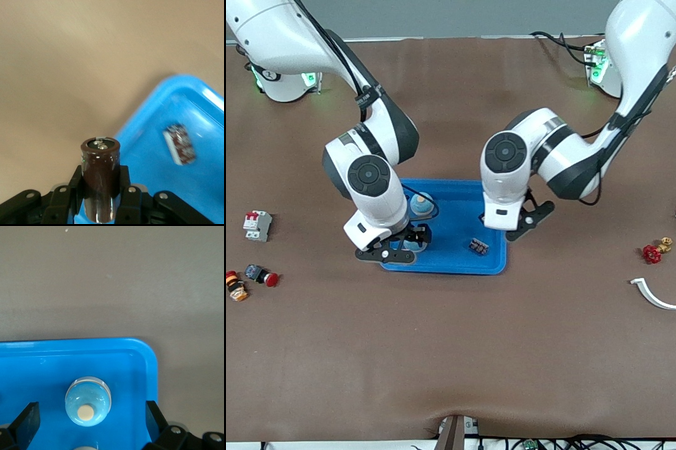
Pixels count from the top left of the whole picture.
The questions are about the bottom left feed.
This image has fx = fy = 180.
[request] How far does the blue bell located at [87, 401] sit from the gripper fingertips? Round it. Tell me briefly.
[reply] roughly 6 centimetres
